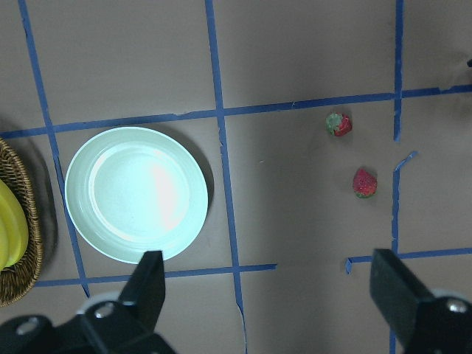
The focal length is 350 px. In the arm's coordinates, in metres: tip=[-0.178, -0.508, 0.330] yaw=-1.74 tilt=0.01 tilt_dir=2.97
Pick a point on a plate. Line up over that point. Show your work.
Plate: pixel (136, 195)
Spot straight below the gripper: (255, 152)
Offset right in the image ≈ -0.170 m
Offset up in the image ≈ -0.056 m
Image right, in the arm's axes = (cos(yaw), sin(yaw)) = (cos(-1.74), sin(-1.74)) = (-0.168, -0.986)
Image up, in the arm's axes = (-sin(yaw), cos(yaw)) = (0.986, -0.168)
Move = offset right × image right + offset up × image up = -0.170 × (-0.168, -0.986) + (-0.056) × (0.986, -0.168) = (-0.027, 0.177) m
Goal = tip + move = (-0.178, -0.508) + (-0.027, 0.177) = (-0.205, -0.331) m
Length of the move = √((-0.027)² + 0.177²) = 0.179 m
Lined up before the move (within 0.02 m)? 0.179 ≥ 0.02, so no
